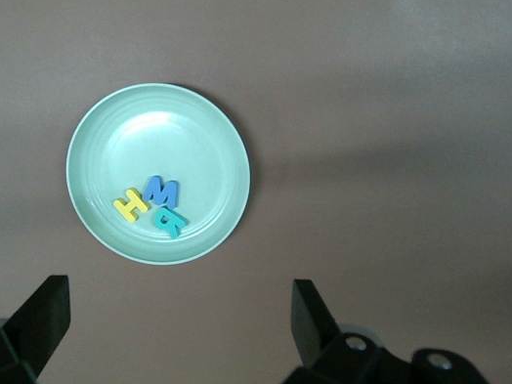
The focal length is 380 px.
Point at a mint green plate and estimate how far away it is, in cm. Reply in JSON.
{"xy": [149, 130], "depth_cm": 41.9}
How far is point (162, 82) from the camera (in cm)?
41.2
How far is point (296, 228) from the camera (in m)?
0.428
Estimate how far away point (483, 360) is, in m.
0.437
